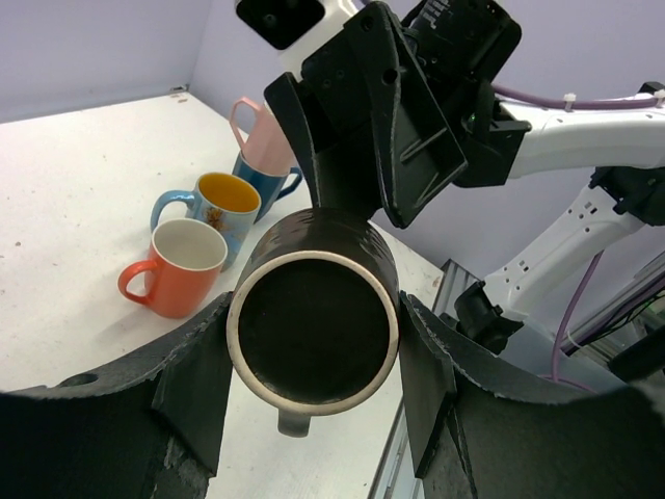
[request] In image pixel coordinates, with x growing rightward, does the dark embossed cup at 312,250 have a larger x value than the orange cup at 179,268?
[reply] Yes
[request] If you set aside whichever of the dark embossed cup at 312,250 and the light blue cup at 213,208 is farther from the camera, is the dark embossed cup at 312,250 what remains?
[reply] Yes
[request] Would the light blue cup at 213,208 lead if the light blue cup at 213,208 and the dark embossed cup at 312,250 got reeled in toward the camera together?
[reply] No
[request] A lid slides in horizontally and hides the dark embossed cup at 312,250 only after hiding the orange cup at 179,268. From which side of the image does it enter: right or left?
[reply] Left
